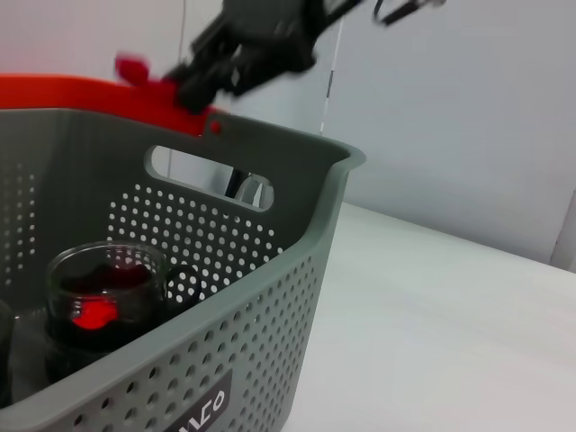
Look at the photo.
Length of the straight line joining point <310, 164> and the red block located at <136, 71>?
It comes to 0.137 metres.
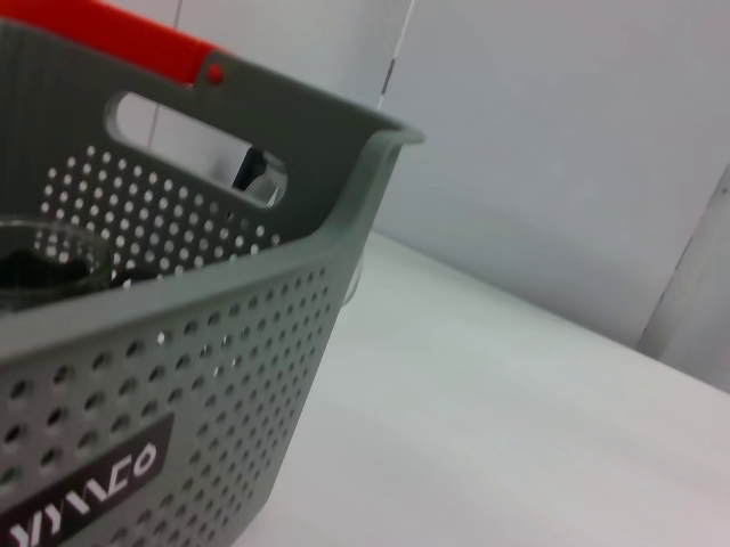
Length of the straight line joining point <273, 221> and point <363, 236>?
It comes to 0.085 metres.
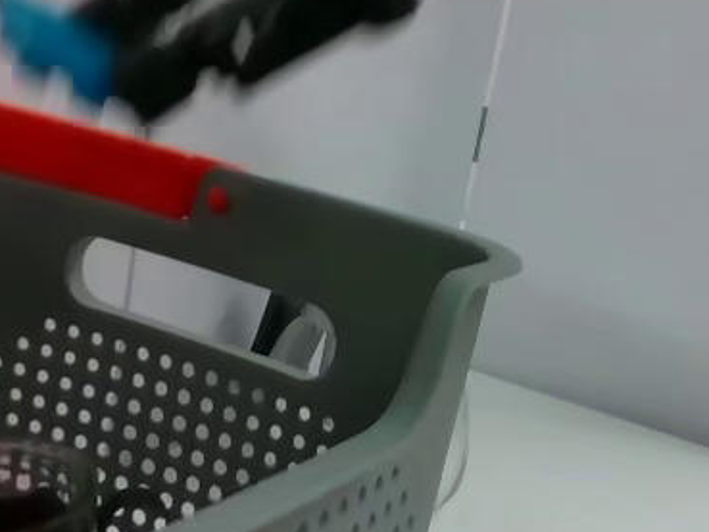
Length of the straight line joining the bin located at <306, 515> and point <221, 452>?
It comes to 0.170 metres.
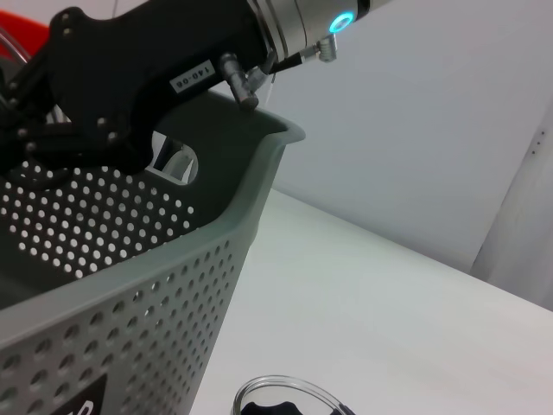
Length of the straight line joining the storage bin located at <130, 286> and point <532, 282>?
It comes to 0.761 metres.
